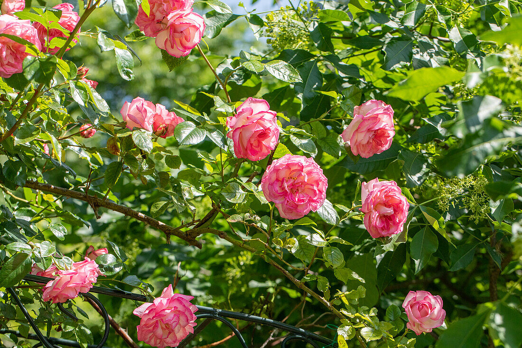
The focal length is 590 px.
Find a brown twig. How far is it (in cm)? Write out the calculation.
Pixel: (115, 208)
Edge pixels: (27, 180), (200, 243)
Size in the image = √((200 - 27)² + (243 - 180)²) = 184 px
True size ≈ 23.4 cm
Depth = focal length × true size / size in the image = 590 × 23.4 / 184 = 75.0 cm
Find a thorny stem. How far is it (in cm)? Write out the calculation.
Pixel: (214, 73)
Edge pixels: (197, 45), (231, 102)
Size in the image = √((231 - 197)² + (102 - 45)²) = 66 px
True size ≈ 8.4 cm
Depth = focal length × true size / size in the image = 590 × 8.4 / 66 = 75.1 cm
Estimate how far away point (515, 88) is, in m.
0.457
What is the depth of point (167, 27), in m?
0.662
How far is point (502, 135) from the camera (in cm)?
43.3
